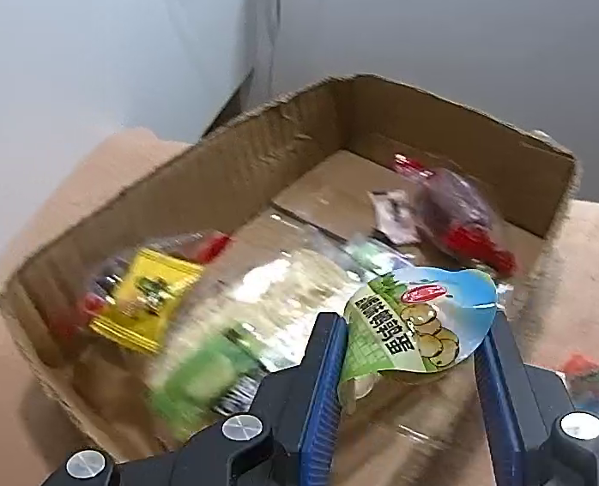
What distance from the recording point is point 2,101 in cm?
28.7

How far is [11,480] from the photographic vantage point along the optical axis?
0.197 m

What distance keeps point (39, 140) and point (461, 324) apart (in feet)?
1.070

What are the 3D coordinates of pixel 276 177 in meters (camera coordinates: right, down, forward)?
(-0.014, -0.040, 0.322)

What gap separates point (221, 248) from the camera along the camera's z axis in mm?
246

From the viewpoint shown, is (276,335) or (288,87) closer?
(276,335)

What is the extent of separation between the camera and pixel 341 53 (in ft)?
2.396

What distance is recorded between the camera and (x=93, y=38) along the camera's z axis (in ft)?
1.212

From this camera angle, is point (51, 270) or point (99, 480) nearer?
point (99, 480)

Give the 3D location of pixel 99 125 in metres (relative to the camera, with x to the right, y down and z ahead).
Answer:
(-0.168, -0.091, 0.408)

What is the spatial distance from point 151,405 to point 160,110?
1.280 feet

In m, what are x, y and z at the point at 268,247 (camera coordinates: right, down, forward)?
(-0.018, 0.003, 0.300)

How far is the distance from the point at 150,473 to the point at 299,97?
0.877 ft

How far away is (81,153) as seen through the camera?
391 millimetres

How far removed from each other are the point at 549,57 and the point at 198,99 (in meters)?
0.477

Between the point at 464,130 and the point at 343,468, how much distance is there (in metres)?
0.207

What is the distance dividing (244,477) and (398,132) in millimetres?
289

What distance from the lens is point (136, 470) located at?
79 mm

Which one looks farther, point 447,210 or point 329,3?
point 329,3

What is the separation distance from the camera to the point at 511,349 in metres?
0.100

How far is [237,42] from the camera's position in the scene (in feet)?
2.253

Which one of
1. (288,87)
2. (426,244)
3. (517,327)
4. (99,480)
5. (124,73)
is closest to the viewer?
(99,480)

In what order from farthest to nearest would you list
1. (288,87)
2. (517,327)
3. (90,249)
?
(288,87) → (517,327) → (90,249)
